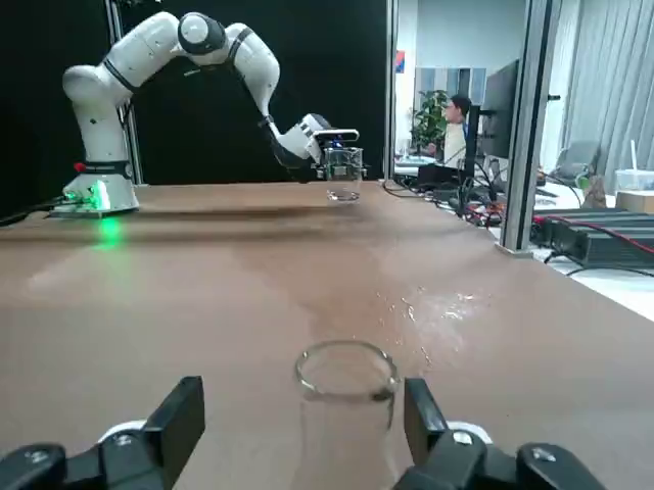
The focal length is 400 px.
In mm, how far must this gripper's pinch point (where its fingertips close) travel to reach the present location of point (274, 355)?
263

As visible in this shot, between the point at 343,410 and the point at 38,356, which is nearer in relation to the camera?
the point at 343,410

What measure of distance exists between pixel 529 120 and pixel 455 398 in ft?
1.775

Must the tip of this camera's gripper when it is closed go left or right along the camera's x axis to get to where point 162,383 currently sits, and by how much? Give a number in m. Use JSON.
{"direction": "left", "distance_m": 0.144}

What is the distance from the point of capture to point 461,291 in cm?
56.8

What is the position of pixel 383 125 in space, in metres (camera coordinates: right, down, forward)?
(0.255, -0.563, 1.826)

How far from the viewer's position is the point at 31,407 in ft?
1.086

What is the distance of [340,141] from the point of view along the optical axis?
3.310 feet

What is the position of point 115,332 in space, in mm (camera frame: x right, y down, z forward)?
(-247, 100, 457)

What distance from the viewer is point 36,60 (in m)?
1.219

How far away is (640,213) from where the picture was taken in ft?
2.796

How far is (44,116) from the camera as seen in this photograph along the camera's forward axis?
1203mm

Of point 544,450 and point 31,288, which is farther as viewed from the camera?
point 31,288

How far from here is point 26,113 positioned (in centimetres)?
114.0

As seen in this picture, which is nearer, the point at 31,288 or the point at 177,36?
the point at 31,288

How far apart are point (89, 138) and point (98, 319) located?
0.796m

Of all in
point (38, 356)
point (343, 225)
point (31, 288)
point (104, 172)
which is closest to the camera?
point (38, 356)

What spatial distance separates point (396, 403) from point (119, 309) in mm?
386

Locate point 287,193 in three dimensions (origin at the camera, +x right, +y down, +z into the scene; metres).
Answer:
(-0.159, -0.208, 1.549)

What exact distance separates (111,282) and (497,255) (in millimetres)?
666

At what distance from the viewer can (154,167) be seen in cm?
177.6

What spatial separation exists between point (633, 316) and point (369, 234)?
516 millimetres

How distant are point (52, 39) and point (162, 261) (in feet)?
3.578

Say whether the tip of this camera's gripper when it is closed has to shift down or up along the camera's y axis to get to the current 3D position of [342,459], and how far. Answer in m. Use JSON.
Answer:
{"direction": "down", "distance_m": 0.094}

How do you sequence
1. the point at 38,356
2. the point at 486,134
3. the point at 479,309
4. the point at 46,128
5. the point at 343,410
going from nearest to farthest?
the point at 343,410, the point at 38,356, the point at 479,309, the point at 46,128, the point at 486,134

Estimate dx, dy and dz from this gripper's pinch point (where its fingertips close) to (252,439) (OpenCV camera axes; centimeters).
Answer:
(-4.8, 9.0, 13.9)

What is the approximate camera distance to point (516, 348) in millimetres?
415
